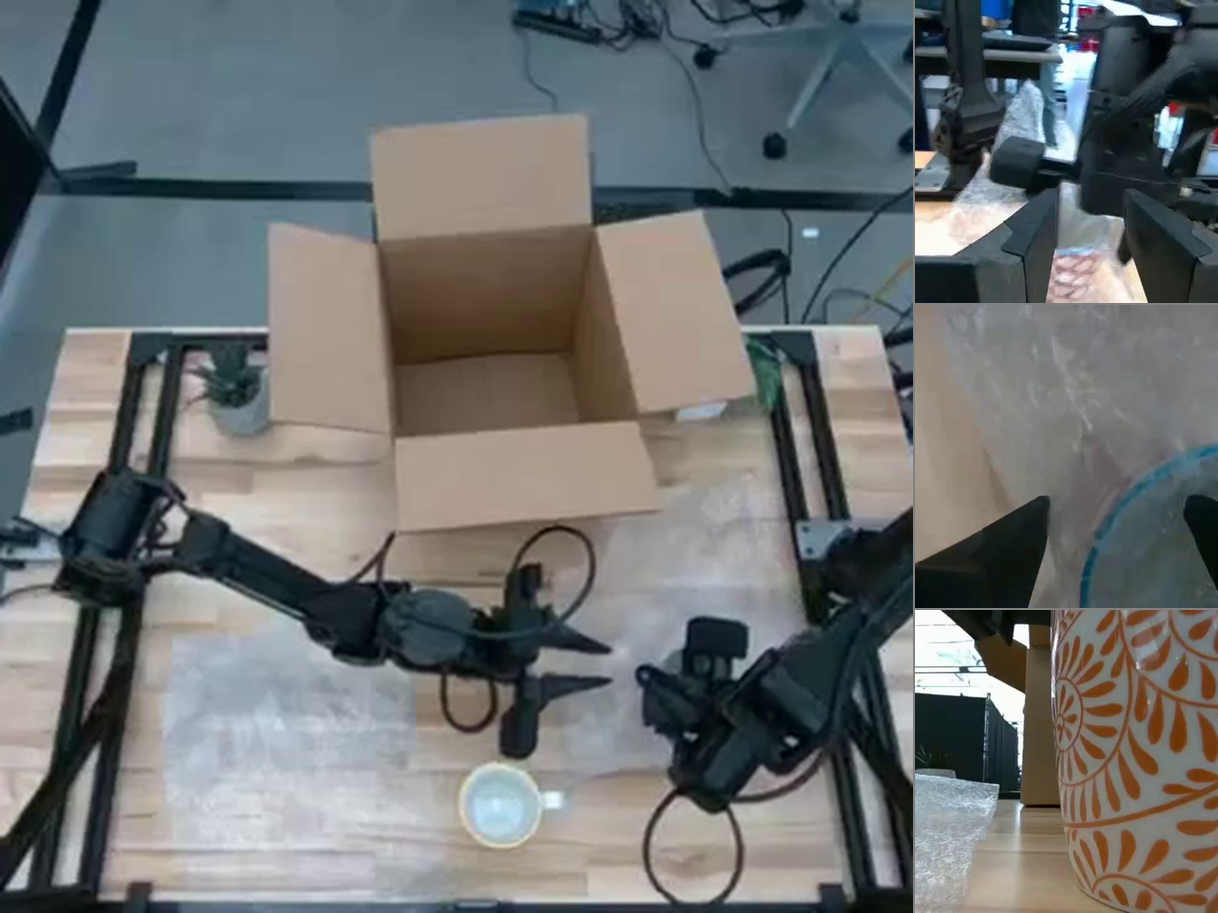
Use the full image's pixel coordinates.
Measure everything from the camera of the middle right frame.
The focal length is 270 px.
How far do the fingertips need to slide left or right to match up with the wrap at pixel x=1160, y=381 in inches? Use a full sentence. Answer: Measured sideways from the fingers, the position of the wrap at pixel x=1160, y=381 is 1.2 inches to the right.
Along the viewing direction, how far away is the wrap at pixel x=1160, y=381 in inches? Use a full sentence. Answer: The image puts the wrap at pixel x=1160, y=381 at a depth of 6.5 inches.
